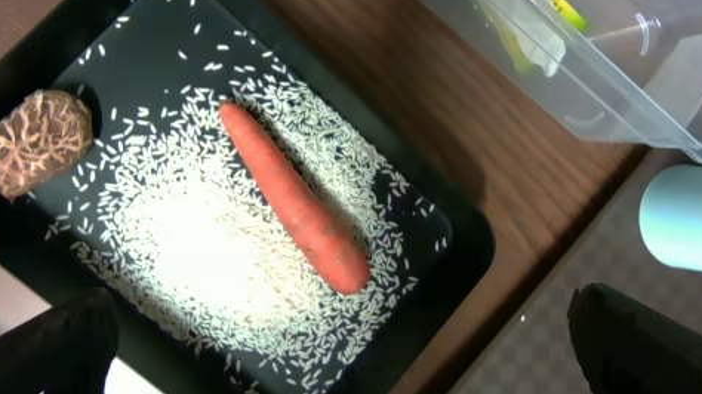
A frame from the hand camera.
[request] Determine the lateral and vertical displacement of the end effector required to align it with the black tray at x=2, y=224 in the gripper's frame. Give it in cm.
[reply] left: 19.0; down: 8.6
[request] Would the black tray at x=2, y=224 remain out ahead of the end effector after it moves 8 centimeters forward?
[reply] Yep
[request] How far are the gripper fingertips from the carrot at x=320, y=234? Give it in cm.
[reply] 18.3
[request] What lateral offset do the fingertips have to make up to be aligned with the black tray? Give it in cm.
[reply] left: 19.0
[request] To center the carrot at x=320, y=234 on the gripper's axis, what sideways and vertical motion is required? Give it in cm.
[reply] left: 1.3; down: 9.8
